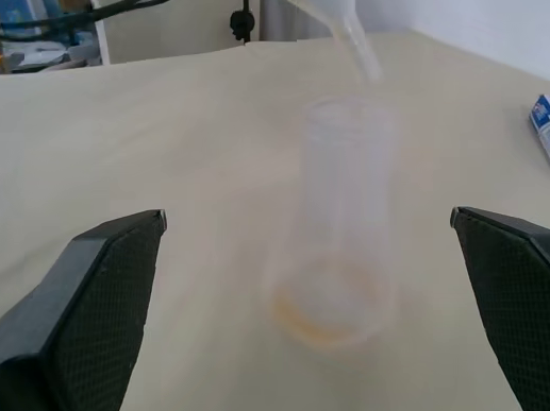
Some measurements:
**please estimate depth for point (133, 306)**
Point (133, 306) sits about 8.0cm away.

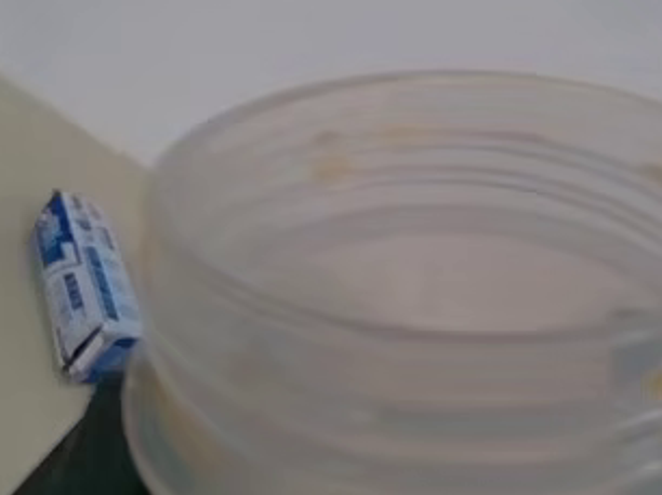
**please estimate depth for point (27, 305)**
Point (27, 305) sits about 48.2cm away.

